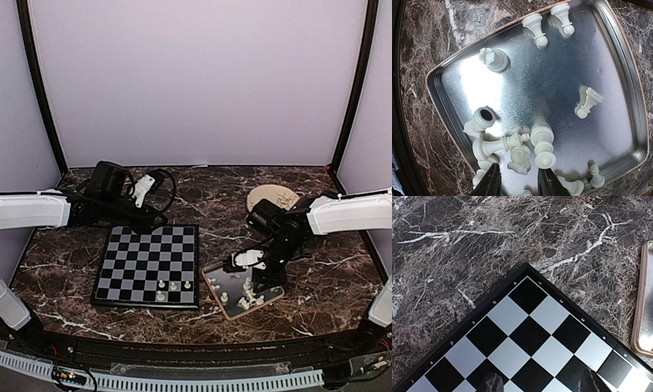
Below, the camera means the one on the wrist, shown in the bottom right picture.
need width of the squares seen at (530, 349)
I need it in centimeters. A rough figure will do. Answer: 3cm
